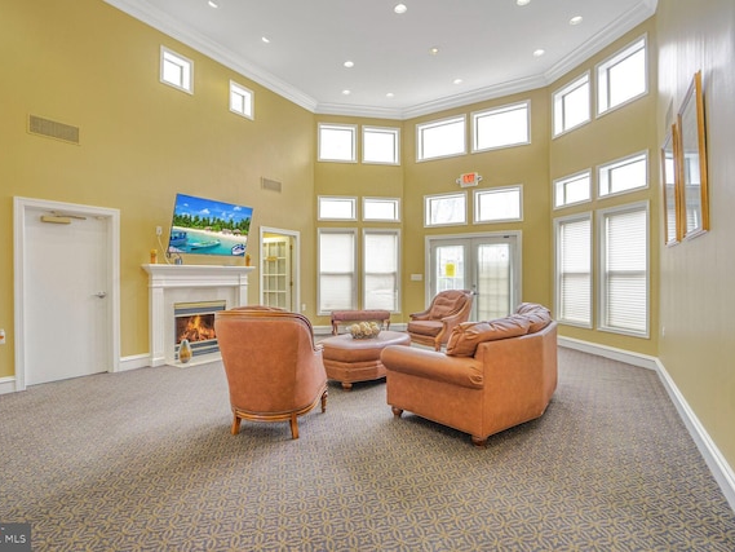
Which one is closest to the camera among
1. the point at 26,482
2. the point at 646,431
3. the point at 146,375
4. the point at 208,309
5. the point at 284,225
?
the point at 26,482

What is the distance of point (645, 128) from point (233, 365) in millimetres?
6151

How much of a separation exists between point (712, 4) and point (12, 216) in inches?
247

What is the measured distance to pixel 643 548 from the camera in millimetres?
1804

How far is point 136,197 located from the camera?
5.13 metres

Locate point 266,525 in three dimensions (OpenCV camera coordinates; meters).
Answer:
(-0.51, 1.25, 1.91)

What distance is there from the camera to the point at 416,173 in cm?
861

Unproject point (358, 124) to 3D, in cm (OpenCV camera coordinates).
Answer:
(-22, -338, 857)

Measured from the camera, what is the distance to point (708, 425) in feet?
8.88

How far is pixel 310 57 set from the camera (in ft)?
21.5

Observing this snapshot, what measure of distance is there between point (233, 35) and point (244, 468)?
6202 millimetres

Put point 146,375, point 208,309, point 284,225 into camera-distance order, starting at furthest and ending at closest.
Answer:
point 284,225, point 208,309, point 146,375

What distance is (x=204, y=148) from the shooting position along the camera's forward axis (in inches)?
237

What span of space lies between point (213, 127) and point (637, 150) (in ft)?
21.0

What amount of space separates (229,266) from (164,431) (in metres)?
3.41

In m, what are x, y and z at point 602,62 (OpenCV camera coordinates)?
(3.68, -3.35, 6.14)

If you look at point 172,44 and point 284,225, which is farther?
point 284,225

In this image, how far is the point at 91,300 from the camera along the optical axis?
4.72 metres

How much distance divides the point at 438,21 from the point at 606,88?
291 centimetres

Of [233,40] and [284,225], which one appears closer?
[233,40]

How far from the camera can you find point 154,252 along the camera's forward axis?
16.9ft

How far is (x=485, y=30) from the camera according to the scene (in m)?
5.89

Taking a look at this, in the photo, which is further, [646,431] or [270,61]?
[270,61]
